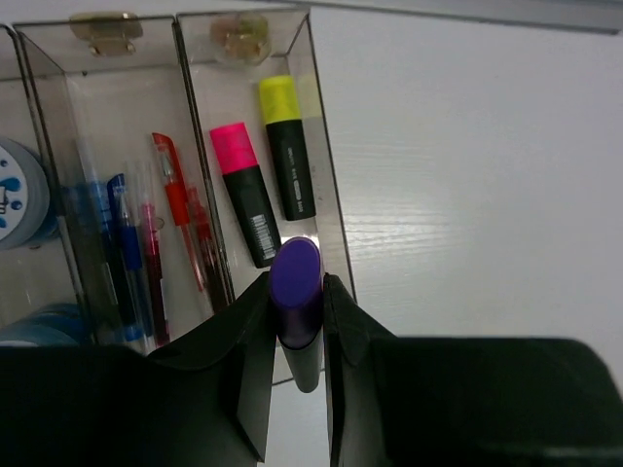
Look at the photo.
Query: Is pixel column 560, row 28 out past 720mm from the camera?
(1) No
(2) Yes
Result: (1) No
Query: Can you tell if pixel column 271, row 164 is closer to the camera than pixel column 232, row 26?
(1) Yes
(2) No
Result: (2) No
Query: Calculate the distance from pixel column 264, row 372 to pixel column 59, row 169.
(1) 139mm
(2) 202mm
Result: (2) 202mm
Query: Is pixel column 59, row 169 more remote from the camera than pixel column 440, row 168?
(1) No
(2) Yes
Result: (1) No
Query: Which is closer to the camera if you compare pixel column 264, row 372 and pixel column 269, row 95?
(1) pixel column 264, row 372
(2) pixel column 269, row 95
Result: (1) pixel column 264, row 372
